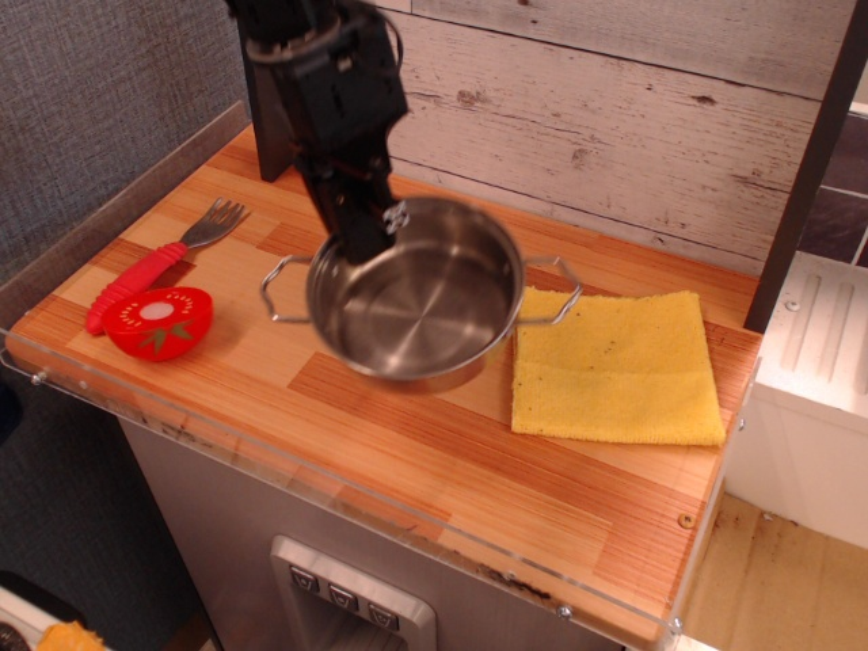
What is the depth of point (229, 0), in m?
0.33
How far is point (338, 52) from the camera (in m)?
0.34
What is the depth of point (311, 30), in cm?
32.5
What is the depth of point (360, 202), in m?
0.36
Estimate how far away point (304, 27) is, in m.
0.33
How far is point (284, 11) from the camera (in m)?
0.32
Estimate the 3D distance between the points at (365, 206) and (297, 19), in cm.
8.0
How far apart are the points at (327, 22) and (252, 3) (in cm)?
3.0
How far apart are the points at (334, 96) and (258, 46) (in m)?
0.04
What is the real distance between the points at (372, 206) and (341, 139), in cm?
3.4
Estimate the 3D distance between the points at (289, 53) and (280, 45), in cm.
0.7
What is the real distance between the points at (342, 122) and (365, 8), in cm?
4.7
